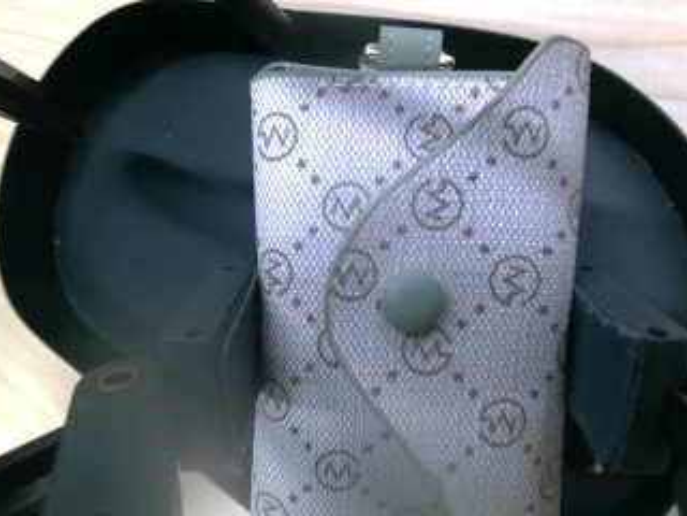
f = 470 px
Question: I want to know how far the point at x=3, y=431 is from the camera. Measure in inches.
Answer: 9.6in

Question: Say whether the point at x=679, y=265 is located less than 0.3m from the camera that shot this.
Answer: Yes

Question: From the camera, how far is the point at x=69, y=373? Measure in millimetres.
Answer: 228mm

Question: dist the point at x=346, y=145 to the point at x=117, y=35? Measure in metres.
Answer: 0.204m

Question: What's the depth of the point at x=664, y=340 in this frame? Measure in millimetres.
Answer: 64mm

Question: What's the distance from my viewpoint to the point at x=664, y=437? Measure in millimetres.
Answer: 67mm

